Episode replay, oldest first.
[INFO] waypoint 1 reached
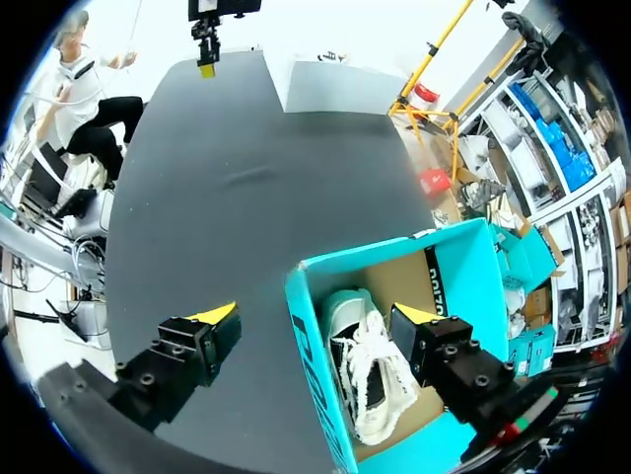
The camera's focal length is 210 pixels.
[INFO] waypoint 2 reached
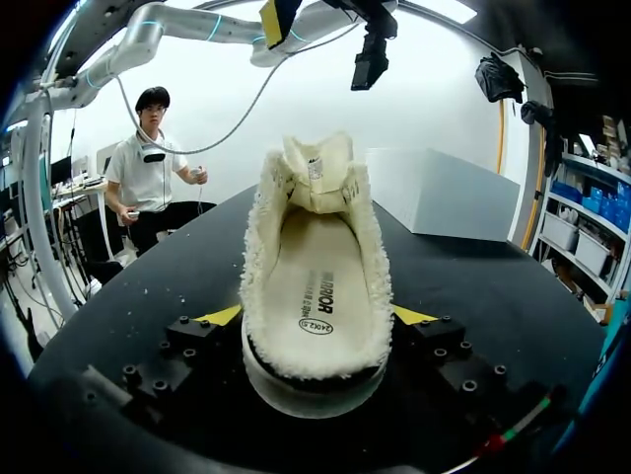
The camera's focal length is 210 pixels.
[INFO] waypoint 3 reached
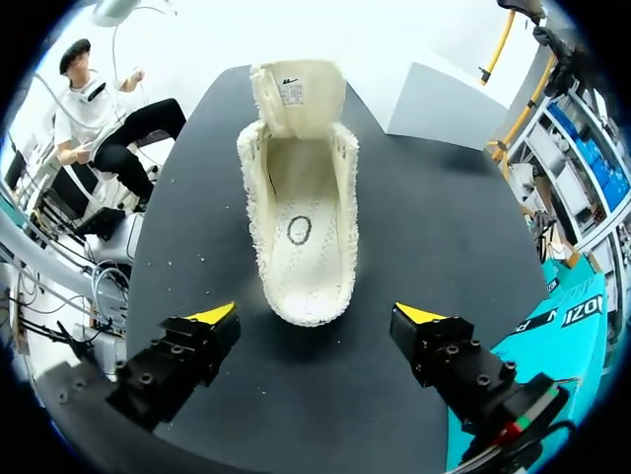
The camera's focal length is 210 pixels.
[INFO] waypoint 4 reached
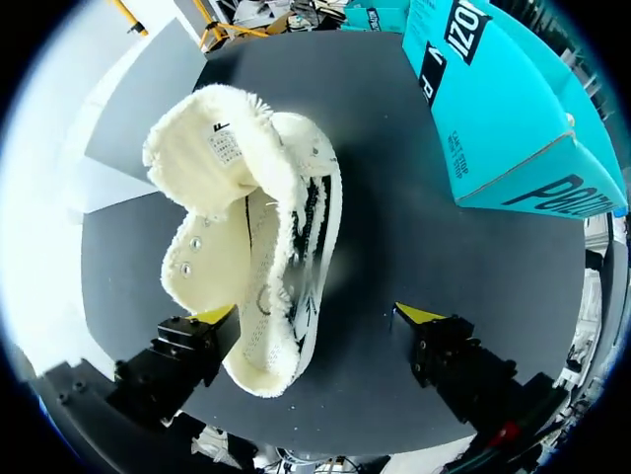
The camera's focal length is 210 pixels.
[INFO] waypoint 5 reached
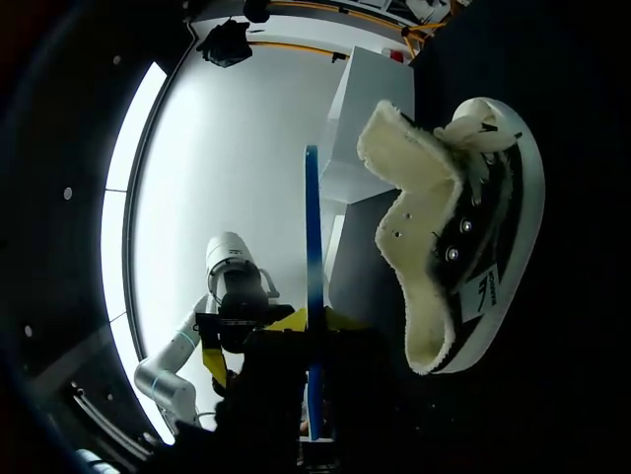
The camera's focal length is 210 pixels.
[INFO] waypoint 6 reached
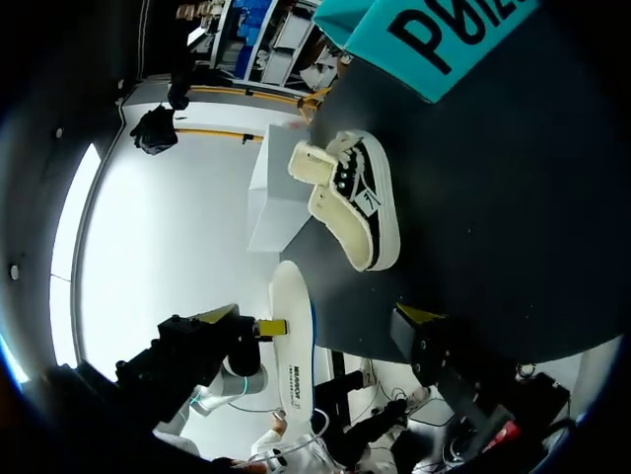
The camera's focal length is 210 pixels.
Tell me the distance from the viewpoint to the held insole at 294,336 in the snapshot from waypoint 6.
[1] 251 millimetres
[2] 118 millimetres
[1]

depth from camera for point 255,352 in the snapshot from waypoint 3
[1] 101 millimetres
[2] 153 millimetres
[2]

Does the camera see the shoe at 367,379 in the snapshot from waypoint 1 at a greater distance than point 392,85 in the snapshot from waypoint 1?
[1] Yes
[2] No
[2]

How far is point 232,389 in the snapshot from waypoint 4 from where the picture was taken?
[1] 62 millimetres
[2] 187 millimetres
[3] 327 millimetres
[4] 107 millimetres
[2]

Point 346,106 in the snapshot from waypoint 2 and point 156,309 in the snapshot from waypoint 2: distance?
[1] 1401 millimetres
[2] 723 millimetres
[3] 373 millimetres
[1]

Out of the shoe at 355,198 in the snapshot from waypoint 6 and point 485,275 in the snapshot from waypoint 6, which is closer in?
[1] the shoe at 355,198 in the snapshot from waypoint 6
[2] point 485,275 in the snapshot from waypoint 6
[2]

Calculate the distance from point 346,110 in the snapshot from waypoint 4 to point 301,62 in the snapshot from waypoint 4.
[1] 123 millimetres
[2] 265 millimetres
[1]

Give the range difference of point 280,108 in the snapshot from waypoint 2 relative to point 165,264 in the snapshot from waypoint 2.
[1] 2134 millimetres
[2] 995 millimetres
[2]

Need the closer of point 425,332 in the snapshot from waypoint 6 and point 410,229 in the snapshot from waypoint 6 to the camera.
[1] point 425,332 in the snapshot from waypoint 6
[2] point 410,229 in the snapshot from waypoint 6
[1]

